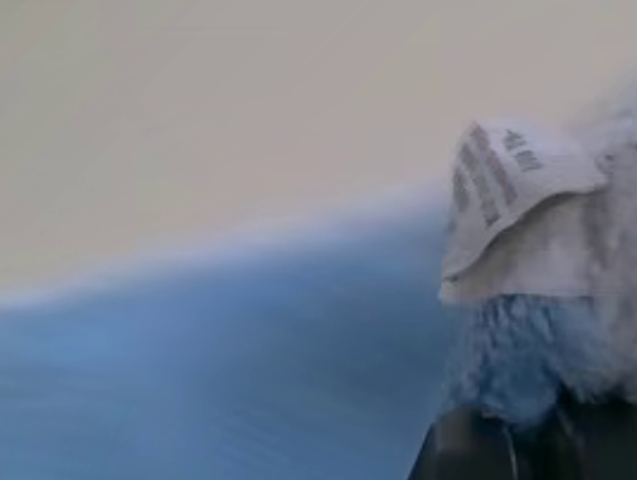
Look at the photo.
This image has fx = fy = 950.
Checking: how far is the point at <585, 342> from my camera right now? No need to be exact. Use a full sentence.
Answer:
The depth of the point at <585, 342> is 8 cm.
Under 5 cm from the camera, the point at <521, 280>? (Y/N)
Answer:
N
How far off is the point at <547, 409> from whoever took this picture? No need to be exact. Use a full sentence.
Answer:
The camera sees the point at <547, 409> at a depth of 8 cm.
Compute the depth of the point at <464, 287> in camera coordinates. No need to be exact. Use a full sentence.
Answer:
Measured from the camera, the point at <464, 287> is 9 cm away.
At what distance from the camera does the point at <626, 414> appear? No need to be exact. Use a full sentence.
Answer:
From the look of it, the point at <626, 414> is 8 cm from the camera.
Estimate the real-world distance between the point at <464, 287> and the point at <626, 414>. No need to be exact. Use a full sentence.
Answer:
The segment joining the point at <464, 287> and the point at <626, 414> has a length of 2 cm.
